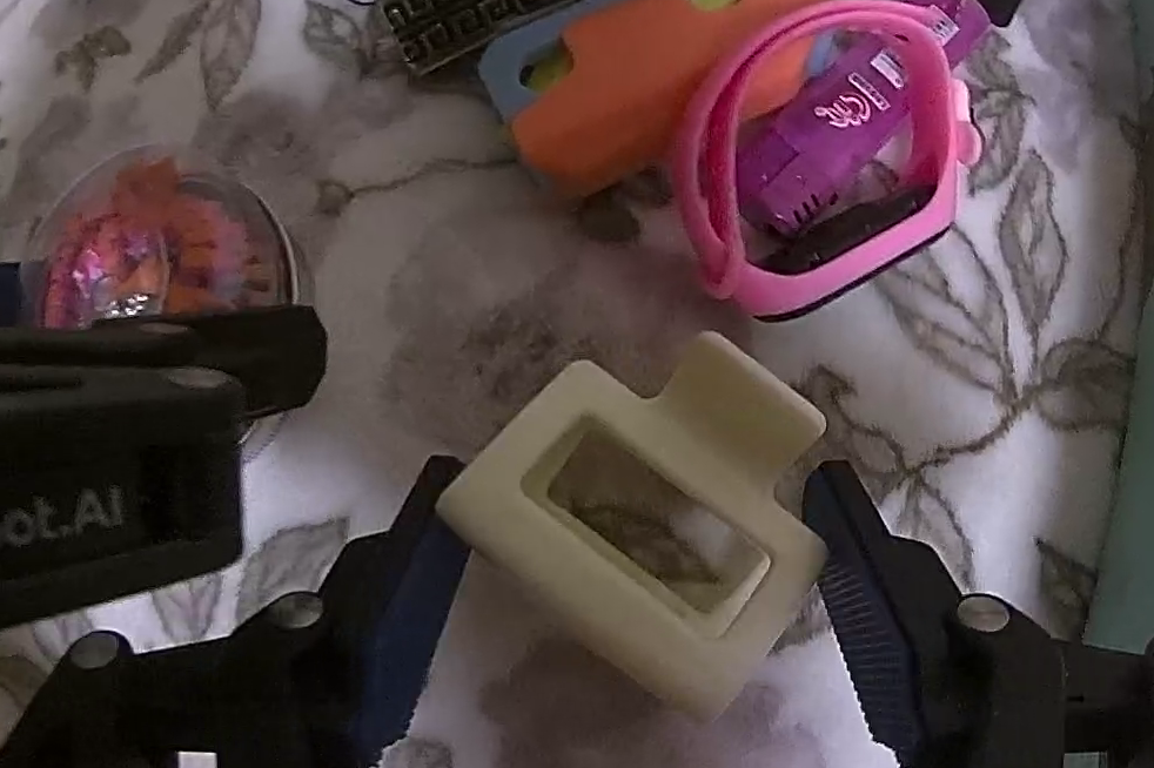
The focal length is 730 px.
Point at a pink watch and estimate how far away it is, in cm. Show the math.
Location: (850, 246)
Edges: (759, 34), (878, 272)
Apparent size = √((878 − 759)² + (272 − 34)²) = 266 px
Actual size ≈ 4.7 cm
Depth = focal length × actual size / apparent size = 730 × 4.7 / 266 = 12.9 cm
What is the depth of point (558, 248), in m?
0.144
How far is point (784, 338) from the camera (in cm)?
13.5
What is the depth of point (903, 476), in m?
0.125
